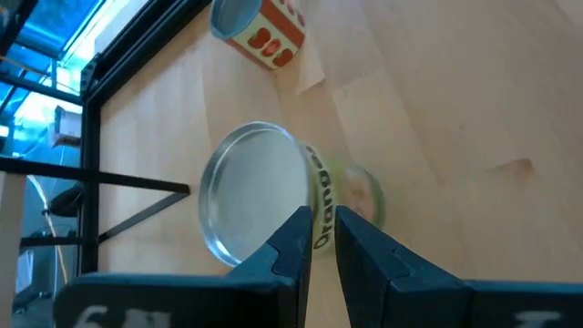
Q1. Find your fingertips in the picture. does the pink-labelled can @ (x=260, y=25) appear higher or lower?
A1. higher

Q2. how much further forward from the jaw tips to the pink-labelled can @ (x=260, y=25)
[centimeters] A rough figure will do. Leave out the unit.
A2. 16

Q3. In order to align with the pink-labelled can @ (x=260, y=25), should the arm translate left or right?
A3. left

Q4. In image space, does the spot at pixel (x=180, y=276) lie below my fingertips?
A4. yes

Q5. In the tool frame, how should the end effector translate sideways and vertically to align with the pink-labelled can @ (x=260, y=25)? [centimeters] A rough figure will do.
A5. left: 4, up: 8

